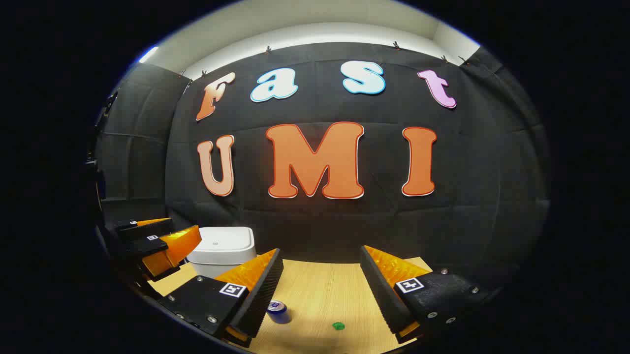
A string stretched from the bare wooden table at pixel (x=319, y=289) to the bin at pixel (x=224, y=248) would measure 36.6cm.
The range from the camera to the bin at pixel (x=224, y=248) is 30.3cm.
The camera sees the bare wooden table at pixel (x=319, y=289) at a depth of 43.4cm.
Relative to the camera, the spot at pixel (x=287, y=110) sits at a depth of 54.0cm.
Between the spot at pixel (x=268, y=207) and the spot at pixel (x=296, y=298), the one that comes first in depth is the spot at pixel (x=296, y=298).
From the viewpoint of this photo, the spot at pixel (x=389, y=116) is 48.5cm away.
